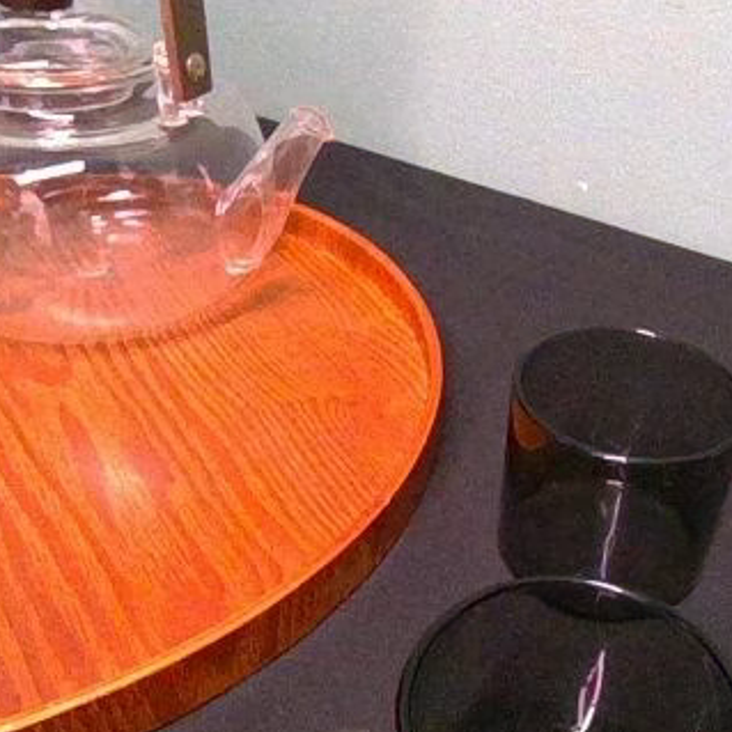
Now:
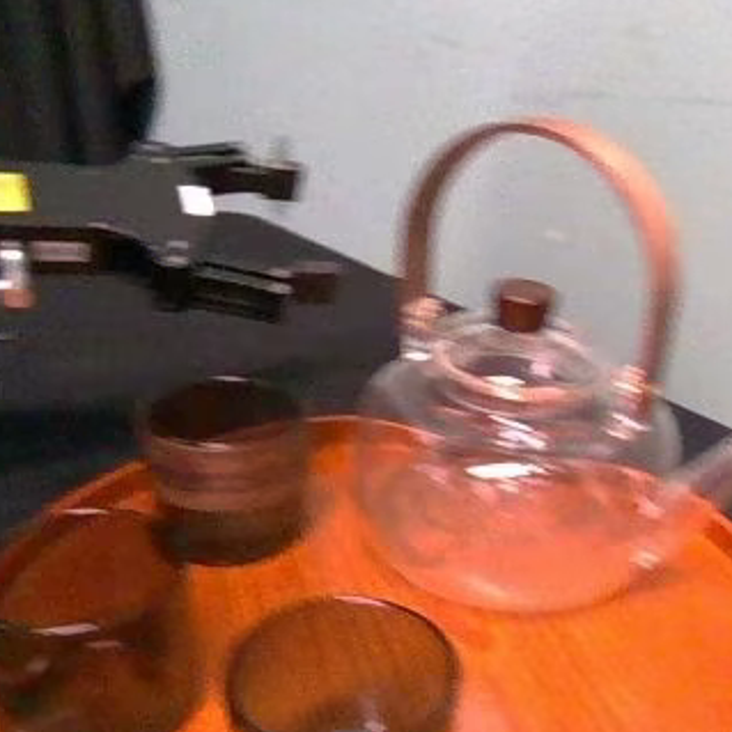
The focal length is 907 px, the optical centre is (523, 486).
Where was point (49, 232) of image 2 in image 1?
out of view
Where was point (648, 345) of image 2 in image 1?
[167, 3]
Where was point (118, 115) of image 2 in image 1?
out of view
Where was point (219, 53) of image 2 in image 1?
out of view
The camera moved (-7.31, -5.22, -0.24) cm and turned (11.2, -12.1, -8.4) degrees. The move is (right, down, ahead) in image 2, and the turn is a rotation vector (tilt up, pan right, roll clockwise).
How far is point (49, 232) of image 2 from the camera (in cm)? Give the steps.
In image 1: out of view, so can't triangulate
Depth ≈ 35.9 cm
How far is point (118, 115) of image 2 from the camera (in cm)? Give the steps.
In image 1: out of view, so can't triangulate
Depth ≈ 94.4 cm
